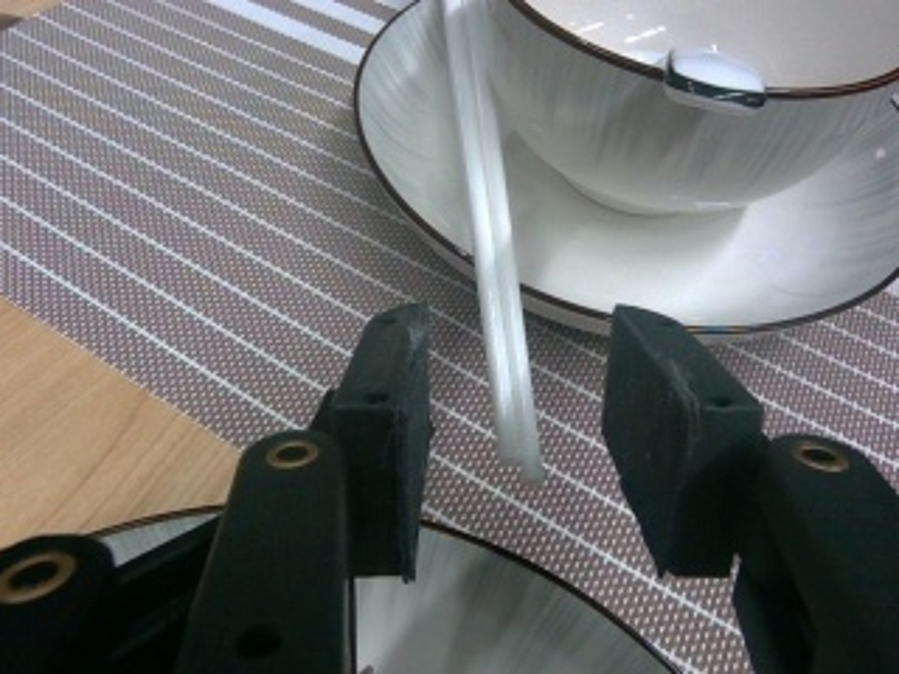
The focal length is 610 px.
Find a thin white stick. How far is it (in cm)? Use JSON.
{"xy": [501, 271], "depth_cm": 13.0}
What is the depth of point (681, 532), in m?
0.08
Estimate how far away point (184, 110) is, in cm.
22.5
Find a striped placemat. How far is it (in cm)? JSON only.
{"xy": [119, 161], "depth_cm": 20.8}
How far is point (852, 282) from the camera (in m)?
0.17
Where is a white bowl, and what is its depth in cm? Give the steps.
Pixel: (630, 119)
Edge pixels: (501, 106), (886, 106)
Apparent size = 886 - 501 = 385 px
Actual size: about 9.3 cm
Distance = focal length * actual size / apparent size = 610 * 9.3 / 385 = 14.7 cm
